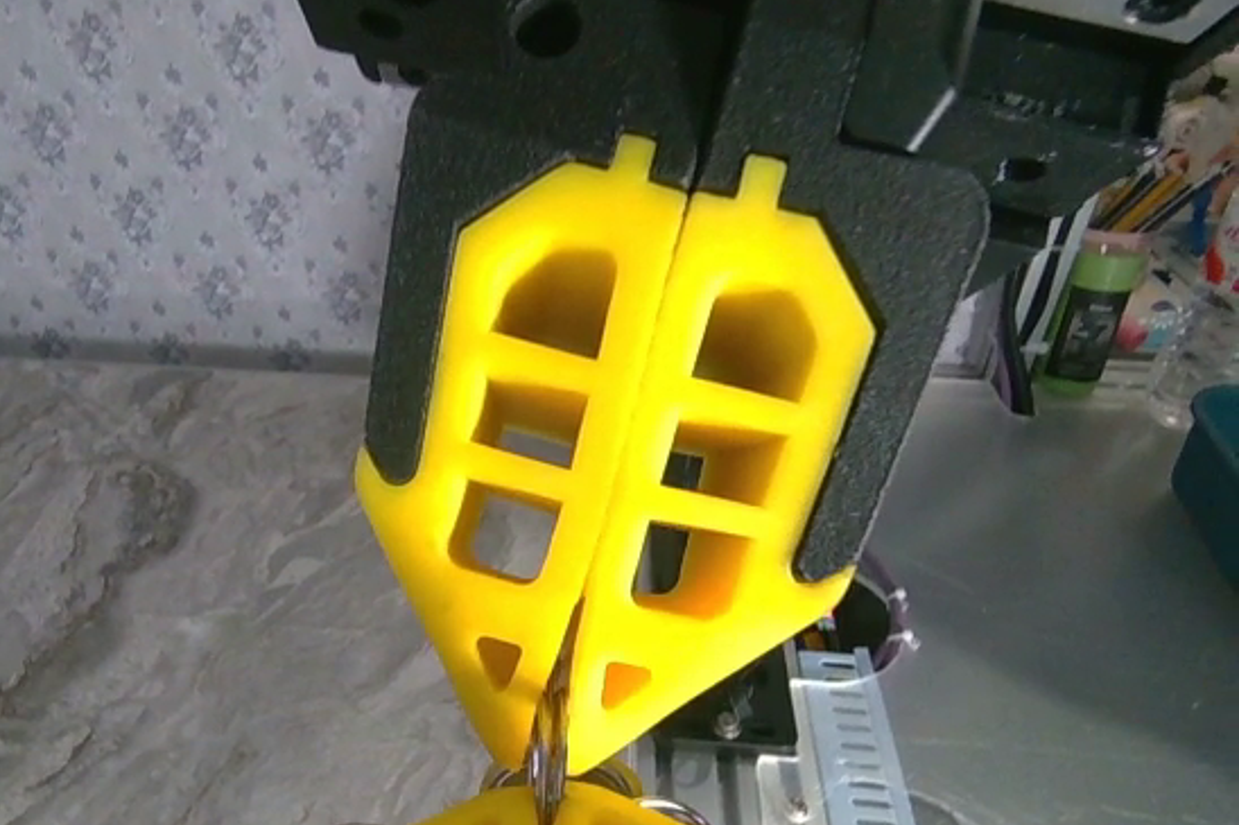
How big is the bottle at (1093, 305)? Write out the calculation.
Physical size: about 12.2 cm
Endpoints: (1059, 393), (1122, 235)
Size in the image = sqrt((1122 - 1059)^2 + (393 - 235)^2) = 170 px
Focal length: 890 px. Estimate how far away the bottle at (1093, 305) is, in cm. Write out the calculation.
Depth = focal length * physical size / size in the image = 890 * 12.2 / 170 = 63.9 cm
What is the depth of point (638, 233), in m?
0.080
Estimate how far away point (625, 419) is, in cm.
8.4
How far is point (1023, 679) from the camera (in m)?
0.471
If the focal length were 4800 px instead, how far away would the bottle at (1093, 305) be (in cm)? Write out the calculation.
Depth = focal length * physical size / size in the image = 4800 * 12.2 / 170 = 344.5 cm
